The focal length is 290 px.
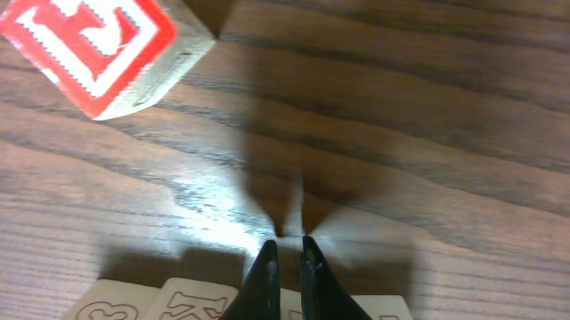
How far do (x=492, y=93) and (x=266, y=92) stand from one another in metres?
0.07

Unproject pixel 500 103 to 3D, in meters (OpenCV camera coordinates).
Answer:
(0.068, -0.017, 0.089)

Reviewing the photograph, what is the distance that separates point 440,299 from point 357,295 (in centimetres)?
3.2

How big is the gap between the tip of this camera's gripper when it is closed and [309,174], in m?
0.03

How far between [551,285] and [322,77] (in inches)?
4.44

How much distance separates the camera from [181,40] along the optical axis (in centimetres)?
6.5

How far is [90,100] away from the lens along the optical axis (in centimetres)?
6.6

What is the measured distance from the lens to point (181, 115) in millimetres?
97

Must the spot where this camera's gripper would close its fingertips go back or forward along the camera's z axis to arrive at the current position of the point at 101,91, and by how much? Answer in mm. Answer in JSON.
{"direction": "back", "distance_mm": 29}

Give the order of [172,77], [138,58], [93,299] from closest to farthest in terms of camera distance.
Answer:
[138,58] < [172,77] < [93,299]

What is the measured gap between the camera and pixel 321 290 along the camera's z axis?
6.3 centimetres

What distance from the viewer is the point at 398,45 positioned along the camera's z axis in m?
0.09

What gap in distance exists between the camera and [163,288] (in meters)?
0.11

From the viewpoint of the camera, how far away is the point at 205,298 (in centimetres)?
10.7

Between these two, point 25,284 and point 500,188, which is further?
point 25,284

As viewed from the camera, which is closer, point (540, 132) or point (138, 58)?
point (138, 58)

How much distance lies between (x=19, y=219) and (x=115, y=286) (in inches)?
1.81

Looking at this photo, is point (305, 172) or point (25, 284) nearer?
point (305, 172)

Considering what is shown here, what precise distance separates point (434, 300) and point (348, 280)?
0.111 feet

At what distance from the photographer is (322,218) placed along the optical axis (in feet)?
0.34

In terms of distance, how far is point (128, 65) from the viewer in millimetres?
64

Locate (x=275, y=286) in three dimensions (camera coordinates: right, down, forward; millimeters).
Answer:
(-2, 36, 81)

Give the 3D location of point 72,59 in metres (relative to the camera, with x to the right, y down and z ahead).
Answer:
(-0.047, -0.022, 0.064)

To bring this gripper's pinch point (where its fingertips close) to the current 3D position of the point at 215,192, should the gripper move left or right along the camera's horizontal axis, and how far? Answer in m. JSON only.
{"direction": "left", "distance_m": 0.024}

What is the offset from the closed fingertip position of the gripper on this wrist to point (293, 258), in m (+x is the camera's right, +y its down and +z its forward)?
(0.004, 0.003, 0.014)

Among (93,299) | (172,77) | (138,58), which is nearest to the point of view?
(138,58)
